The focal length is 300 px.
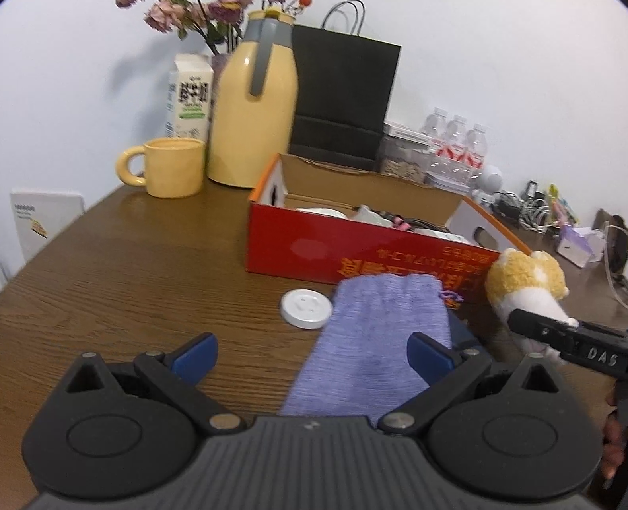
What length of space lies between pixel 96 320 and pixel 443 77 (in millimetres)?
835

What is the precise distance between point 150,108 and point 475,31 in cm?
88.1

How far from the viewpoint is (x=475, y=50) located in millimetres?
563

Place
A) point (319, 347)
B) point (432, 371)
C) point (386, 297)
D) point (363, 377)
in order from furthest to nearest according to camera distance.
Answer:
point (386, 297) → point (319, 347) → point (363, 377) → point (432, 371)

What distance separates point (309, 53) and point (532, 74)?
0.68 metres

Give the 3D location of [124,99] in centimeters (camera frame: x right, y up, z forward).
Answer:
(-49.9, 41.6, 58.8)

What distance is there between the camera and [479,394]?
7.8cm

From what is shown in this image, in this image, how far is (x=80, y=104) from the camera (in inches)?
22.33

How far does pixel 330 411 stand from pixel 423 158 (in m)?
0.58

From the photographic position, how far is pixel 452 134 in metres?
0.67

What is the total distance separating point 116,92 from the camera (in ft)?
1.88

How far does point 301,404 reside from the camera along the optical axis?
0.15 metres

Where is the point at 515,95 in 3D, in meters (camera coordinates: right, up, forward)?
(0.582, 0.466, 0.620)

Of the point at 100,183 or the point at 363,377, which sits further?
the point at 100,183

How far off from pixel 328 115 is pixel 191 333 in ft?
1.69

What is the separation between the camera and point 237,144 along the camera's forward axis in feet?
1.45

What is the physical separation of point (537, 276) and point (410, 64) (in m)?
0.63

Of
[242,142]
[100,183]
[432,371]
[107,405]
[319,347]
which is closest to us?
[107,405]

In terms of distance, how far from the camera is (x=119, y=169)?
375mm

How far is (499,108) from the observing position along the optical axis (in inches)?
25.34

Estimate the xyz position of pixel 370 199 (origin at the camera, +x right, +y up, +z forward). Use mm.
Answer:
(93, 92, 477)

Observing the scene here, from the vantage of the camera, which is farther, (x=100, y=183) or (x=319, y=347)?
(x=100, y=183)

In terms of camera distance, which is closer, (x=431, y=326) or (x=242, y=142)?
(x=431, y=326)
